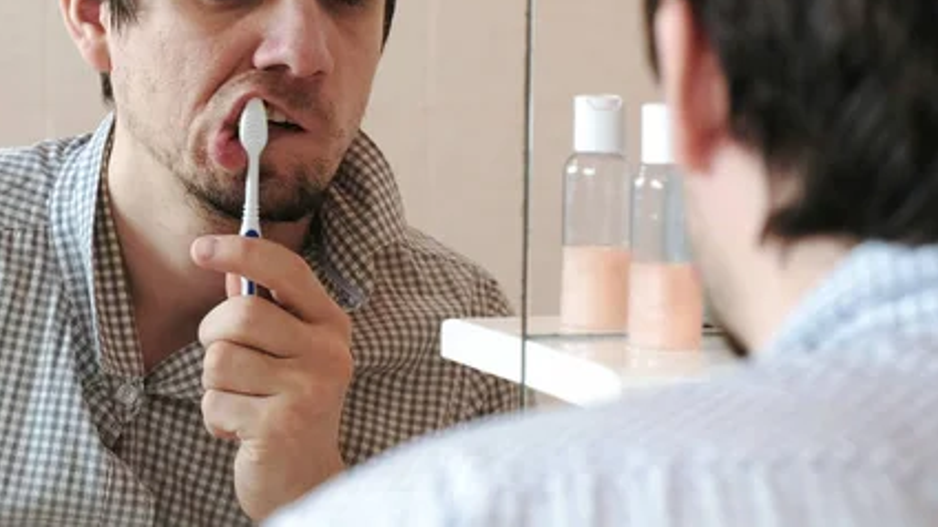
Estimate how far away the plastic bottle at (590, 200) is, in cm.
86.3
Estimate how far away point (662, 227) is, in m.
0.850
